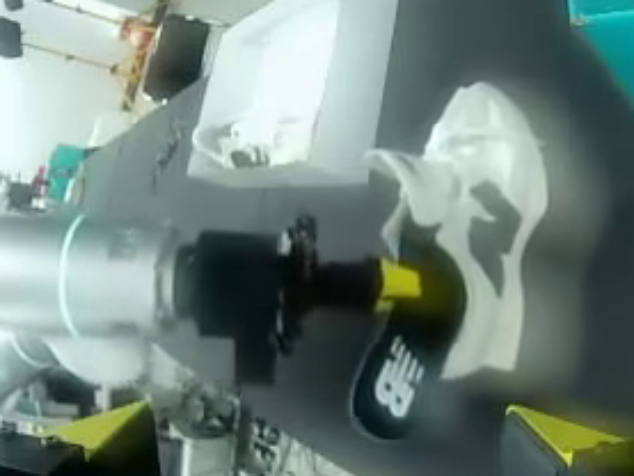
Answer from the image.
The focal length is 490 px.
> Is pixel [60, 291] nearer the camera than pixel [326, 204], or is it the reverse?
pixel [60, 291]
> Is pixel [163, 120] nearer the camera than pixel [360, 60], or is it the reverse?
pixel [360, 60]
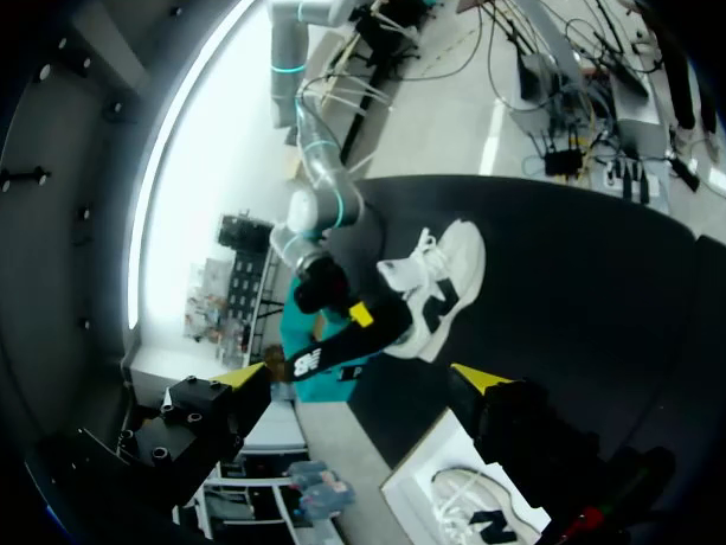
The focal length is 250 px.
> Is pixel [172, 217] nearer the camera than pixel [275, 361], or is it the reverse?
pixel [172, 217]
> Is pixel [377, 318] nearer the camera than pixel [167, 396], or is it the reverse?
pixel [377, 318]
